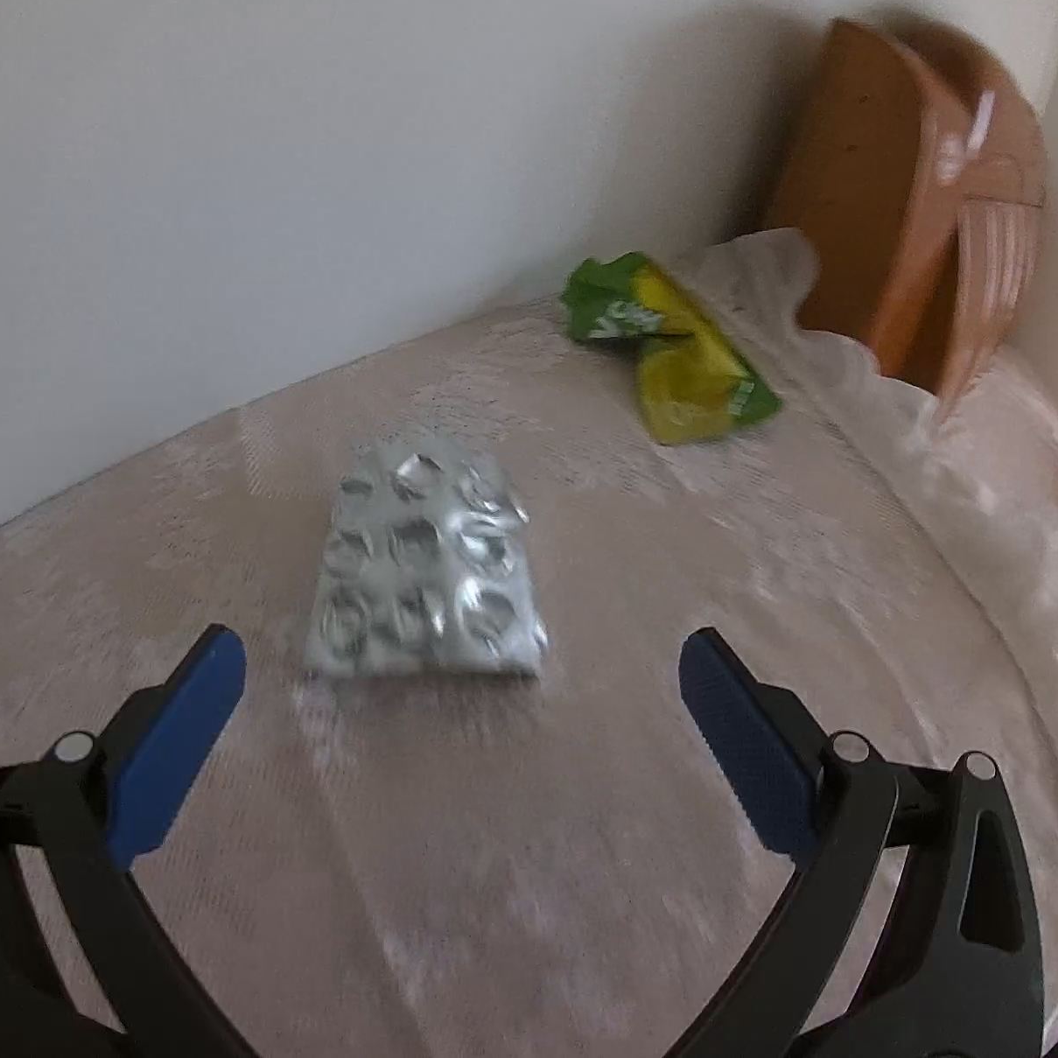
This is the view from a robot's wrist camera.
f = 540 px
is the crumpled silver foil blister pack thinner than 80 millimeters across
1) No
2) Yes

2) Yes

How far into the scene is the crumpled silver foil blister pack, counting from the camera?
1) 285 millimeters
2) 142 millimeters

2) 142 millimeters

